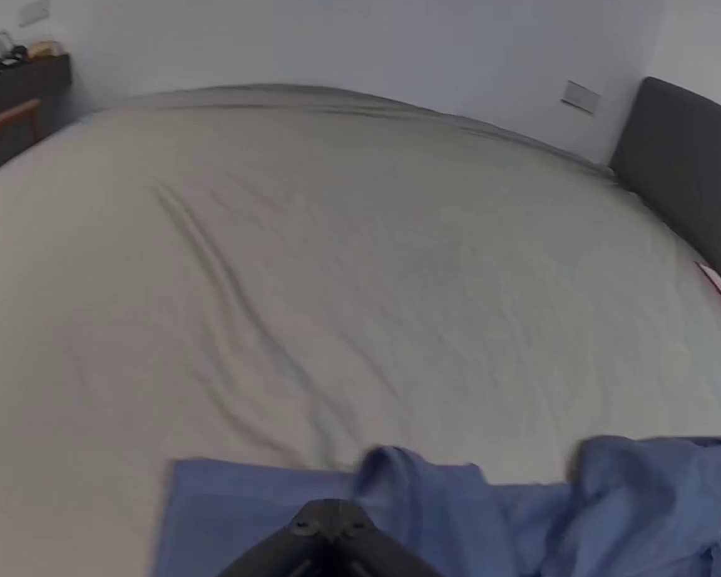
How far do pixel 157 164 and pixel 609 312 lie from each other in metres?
0.697

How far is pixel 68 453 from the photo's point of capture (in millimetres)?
154

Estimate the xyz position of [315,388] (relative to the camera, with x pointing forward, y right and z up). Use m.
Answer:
(0.231, -0.030, -0.067)

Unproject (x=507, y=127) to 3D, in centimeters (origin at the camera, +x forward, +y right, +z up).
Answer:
(125.7, 57.8, 64.8)

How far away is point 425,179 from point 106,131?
76.1cm

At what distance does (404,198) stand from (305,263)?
225 millimetres

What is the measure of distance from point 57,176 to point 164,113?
42.8 centimetres

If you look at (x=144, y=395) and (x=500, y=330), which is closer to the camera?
(x=144, y=395)

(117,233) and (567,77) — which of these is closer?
(117,233)

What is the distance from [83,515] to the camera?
12.9 cm

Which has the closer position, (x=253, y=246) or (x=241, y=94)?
(x=253, y=246)

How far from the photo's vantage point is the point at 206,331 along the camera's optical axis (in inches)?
9.98

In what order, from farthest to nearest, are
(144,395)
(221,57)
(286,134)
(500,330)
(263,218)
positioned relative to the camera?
(221,57), (286,134), (263,218), (500,330), (144,395)

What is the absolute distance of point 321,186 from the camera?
49.3 cm

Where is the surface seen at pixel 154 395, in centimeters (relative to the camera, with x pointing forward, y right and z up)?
(20.2, -13.7, -6.7)

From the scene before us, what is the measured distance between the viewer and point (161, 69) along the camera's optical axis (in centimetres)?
103.1

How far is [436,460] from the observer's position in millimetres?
204

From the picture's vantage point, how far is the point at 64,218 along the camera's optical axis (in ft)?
1.172

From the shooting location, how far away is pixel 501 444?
0.221 meters

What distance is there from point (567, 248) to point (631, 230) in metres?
0.403

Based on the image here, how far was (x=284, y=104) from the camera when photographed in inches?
36.10

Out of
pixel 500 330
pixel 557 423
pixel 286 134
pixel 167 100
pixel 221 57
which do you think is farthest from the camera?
pixel 221 57

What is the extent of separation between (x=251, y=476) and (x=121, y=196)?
0.428 metres
